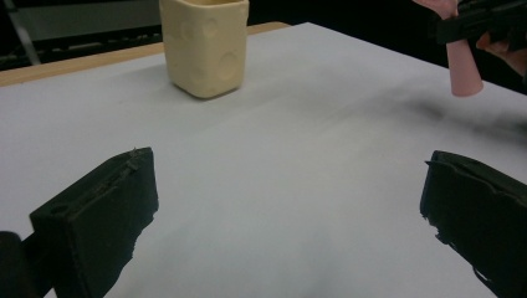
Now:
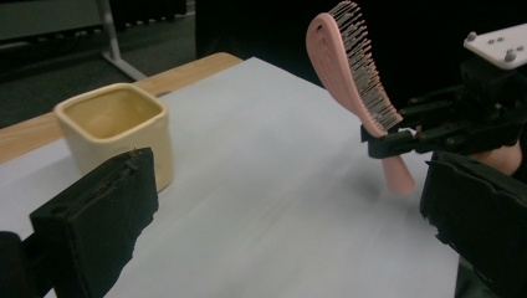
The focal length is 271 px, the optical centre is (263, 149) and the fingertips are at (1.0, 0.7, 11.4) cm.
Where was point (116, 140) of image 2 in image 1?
[209, 8]
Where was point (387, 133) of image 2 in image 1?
[457, 13]
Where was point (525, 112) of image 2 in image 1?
out of view
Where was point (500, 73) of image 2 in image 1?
out of view
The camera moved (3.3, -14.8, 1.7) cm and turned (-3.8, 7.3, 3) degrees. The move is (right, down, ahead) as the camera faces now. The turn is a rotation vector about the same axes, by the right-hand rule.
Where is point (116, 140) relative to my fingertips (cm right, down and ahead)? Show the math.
Same point in image 1: (209, 8)
Lens distortion: small
Corrected for the turn = (209, 8) rotated by (3.8, -7.3, -3) degrees = (161, -17)
Shift in y = -17 - 140 = -157 px
Pixels from centre = -17 - 149 = -166 px
Depth = (focal length * move down - pixels from centre * move ahead) / shift = (271 * (-14.8) - (-166) * 1.7) / (-157) = (-4010.8 - (-282.2)) / (-157) = -3728.6 / (-157) = 23.7 cm
Right of the camera = (x - centre x) * depth / focal length = (116 - 263) * 23.7 / 271 = -12.9 cm
Down from the camera = (y - centre y) * depth / focal length = (140 - 149) * 23.7 / 271 = -0.8 cm
Offset = (right, down, depth) - fingertips = (-12.9, -0.8, 23.7) - (1.0, 0.7, 11.4) = (-13.9, -1.5, 12.3) cm
Between the fingers? no
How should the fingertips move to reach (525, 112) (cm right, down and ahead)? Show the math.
Same point in image 1: out of view, so can't triangulate
Depth ≈ 22.9 cm
Right of the camera ≈ 22.3 cm
Down from the camera ≈ -3.2 cm
Offset = (right, down, depth) - fingertips = (22.3, -3.2, 22.9) - (1.0, 0.7, 11.4) = (21.3, -3.9, 11.5) cm
Between the fingers? no
